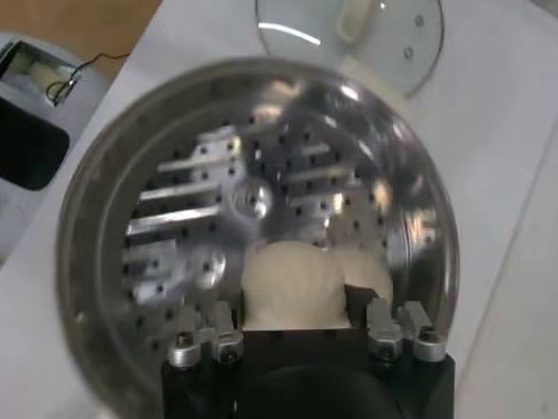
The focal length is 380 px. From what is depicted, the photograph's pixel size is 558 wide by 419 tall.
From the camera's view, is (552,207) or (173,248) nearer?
(173,248)

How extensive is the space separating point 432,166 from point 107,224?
0.27m

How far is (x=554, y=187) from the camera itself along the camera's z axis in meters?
0.50

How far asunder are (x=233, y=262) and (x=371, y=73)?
1.172ft

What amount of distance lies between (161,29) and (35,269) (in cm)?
34.5

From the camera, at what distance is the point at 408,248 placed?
32.8cm

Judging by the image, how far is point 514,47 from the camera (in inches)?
22.59

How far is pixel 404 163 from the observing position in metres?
0.31

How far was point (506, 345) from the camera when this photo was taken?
0.46m

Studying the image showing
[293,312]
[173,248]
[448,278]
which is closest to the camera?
[293,312]

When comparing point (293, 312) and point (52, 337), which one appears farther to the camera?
point (52, 337)

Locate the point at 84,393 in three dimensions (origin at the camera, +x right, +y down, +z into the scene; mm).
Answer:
(-230, 217, 445)

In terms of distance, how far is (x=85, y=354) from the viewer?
0.24m

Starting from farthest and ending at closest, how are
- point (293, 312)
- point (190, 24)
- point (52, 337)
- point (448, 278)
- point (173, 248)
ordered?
1. point (190, 24)
2. point (52, 337)
3. point (173, 248)
4. point (448, 278)
5. point (293, 312)

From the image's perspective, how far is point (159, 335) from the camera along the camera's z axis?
31.9cm

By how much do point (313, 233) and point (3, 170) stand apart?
86.7cm

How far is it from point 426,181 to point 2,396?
512mm

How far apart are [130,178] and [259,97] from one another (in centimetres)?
13.2

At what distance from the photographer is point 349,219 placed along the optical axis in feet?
1.15

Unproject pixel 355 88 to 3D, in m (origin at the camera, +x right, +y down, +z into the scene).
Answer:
(0.060, -0.094, 0.294)

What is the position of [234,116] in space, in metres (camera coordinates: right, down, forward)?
(-0.041, -0.085, 0.349)

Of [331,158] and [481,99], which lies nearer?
[331,158]

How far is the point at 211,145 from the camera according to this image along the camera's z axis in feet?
1.12
